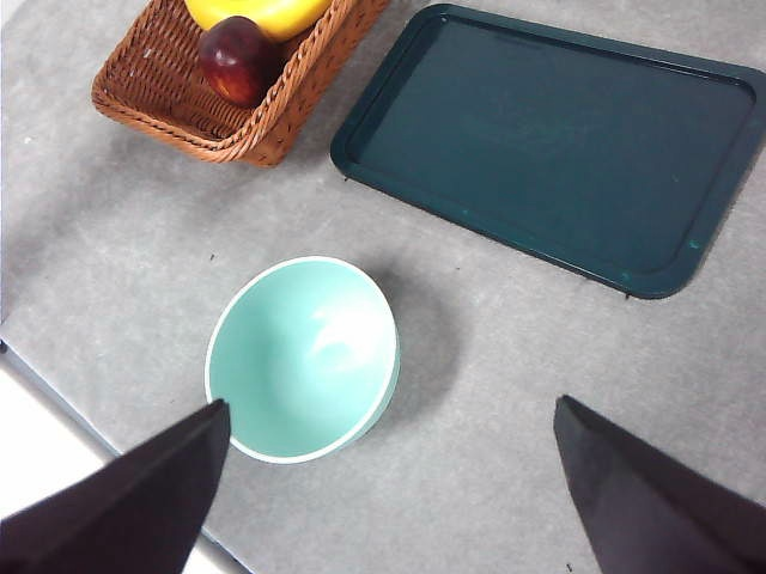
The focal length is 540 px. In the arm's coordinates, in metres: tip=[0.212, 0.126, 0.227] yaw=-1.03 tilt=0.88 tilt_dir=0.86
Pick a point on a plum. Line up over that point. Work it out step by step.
Plum: at (237, 57)
Going straight down, the gripper lands at: (522, 494)
Gap right in the picture: about -0.173 m
Gap up in the picture: about 0.306 m
Picture right, in the arm's axes = (cos(yaw), sin(yaw)) = (cos(-1.03), sin(-1.03)) = (0.515, -0.857)
Picture up, in the arm's axes = (-sin(yaw), cos(yaw)) = (0.857, 0.515)
Move = gap right * picture right + gap up * picture up = -0.173 * (0.515, -0.857) + 0.306 * (0.857, 0.515) = (0.173, 0.306) m
Target = tip + move = (0.212, 0.126) + (0.173, 0.306) = (0.385, 0.432) m
Length of the move = sqrt(0.173^2 + 0.306^2) = 0.352 m
Lined up already (within 0.02 m)? 0.352 >= 0.02, so no
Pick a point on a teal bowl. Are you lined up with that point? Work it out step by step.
Teal bowl: at (302, 358)
Going straight down, the gripper lands at: (522, 494)
Gap right in the picture: about -0.137 m
Gap up in the picture: about 0.087 m
Picture right, in the arm's axes = (cos(yaw), sin(yaw)) = (cos(-1.03), sin(-1.03)) = (0.515, -0.857)
Picture up, in the arm's axes = (-sin(yaw), cos(yaw)) = (0.857, 0.515)
Move = gap right * picture right + gap up * picture up = -0.137 * (0.515, -0.857) + 0.087 * (0.857, 0.515) = (0.004, 0.162) m
Target = tip + move = (0.212, 0.126) + (0.004, 0.162) = (0.216, 0.288) m
Length of the move = sqrt(0.004^2 + 0.162^2) = 0.162 m
Lined up (within 0.02 m)? 0.162 >= 0.02, so no
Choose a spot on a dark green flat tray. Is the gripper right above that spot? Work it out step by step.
Dark green flat tray: at (557, 144)
Going straight down, the gripper lands at: (522, 494)
Gap right in the picture: about 0.044 m
Gap up in the picture: about 0.217 m
Picture right, in the arm's axes = (cos(yaw), sin(yaw)) = (cos(-1.03), sin(-1.03)) = (0.515, -0.857)
Picture up, in the arm's axes = (-sin(yaw), cos(yaw)) = (0.857, 0.515)
Move = gap right * picture right + gap up * picture up = 0.044 * (0.515, -0.857) + 0.217 * (0.857, 0.515) = (0.209, 0.074) m
Target = tip + move = (0.212, 0.126) + (0.209, 0.074) = (0.421, 0.200) m
Length of the move = sqrt(0.209^2 + 0.074^2) = 0.222 m
Lined up (within 0.02 m)? 0.222 >= 0.02, so no
